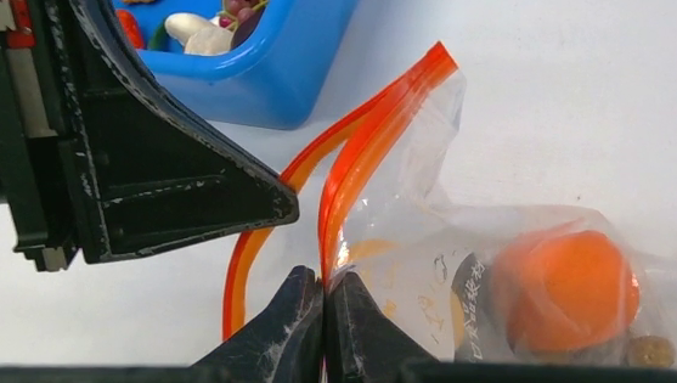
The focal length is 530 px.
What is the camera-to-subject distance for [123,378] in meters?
0.033

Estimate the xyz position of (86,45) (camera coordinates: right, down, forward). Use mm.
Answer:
(-85, -49, 178)

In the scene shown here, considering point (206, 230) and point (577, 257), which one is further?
point (577, 257)

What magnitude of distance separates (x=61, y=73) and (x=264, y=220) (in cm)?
9.3

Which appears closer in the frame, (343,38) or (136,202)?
(136,202)

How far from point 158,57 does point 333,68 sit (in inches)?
6.65

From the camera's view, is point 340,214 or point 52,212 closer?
point 340,214

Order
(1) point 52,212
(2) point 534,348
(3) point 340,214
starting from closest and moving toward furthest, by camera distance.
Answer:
1. (3) point 340,214
2. (1) point 52,212
3. (2) point 534,348

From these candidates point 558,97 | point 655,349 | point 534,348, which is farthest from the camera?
point 558,97

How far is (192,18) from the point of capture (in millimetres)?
506

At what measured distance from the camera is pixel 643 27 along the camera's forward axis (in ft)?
1.279

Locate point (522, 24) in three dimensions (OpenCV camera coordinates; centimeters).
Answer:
(14.7, -13.3, 42.8)

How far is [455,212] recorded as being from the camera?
36.9 centimetres

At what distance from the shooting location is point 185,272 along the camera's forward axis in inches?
16.98

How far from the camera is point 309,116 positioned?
450mm

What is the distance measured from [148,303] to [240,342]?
371 millimetres

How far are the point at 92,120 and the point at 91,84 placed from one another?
1.3 centimetres

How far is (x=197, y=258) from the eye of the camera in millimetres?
433

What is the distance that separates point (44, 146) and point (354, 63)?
1.069 feet

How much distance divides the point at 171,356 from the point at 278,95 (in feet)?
0.715

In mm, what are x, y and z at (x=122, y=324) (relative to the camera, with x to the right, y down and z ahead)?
(-181, 111, 430)

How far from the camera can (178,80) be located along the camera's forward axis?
390 millimetres

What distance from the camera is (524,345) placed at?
0.847 feet
